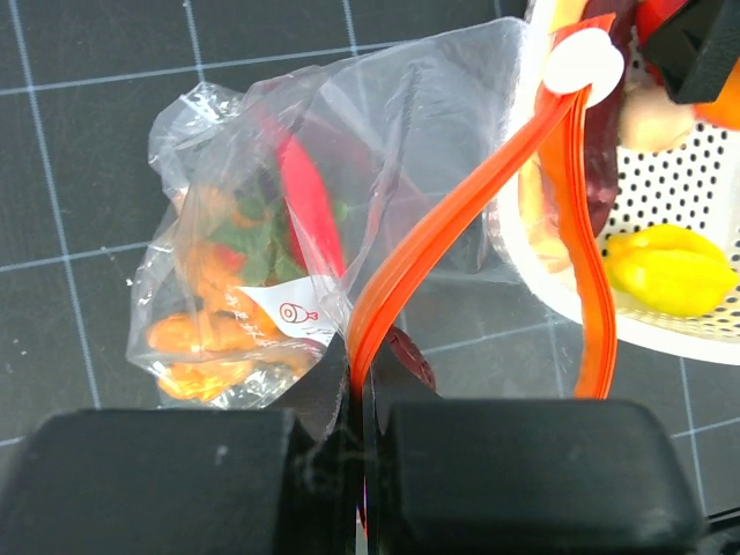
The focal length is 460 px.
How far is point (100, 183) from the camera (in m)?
0.29
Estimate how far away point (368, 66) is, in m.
0.31
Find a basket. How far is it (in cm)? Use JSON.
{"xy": [687, 185], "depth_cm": 34.2}
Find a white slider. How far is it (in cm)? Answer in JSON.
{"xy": [584, 60], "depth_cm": 9.7}
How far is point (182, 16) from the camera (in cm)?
29.3
